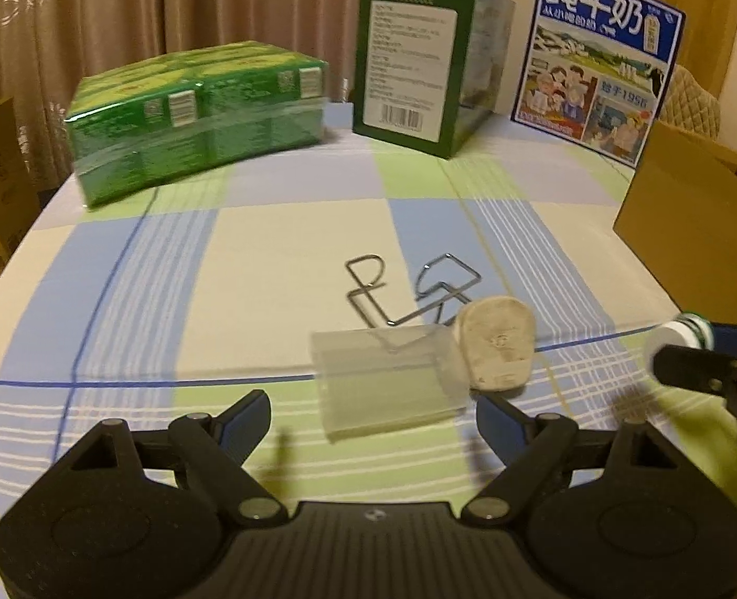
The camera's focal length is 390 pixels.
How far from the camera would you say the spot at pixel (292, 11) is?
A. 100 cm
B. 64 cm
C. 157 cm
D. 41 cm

A. 100 cm

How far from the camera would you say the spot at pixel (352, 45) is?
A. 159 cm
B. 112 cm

B. 112 cm

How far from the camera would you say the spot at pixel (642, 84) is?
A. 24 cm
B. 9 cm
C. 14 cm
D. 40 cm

D. 40 cm

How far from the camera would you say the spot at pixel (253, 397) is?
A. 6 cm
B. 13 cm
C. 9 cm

B. 13 cm

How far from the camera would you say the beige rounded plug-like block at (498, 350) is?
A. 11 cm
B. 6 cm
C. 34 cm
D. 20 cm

D. 20 cm

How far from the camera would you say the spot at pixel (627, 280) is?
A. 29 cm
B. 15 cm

A. 29 cm

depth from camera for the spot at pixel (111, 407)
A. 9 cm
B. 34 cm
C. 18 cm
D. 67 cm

C. 18 cm

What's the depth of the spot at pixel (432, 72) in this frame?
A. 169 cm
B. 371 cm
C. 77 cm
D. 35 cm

D. 35 cm

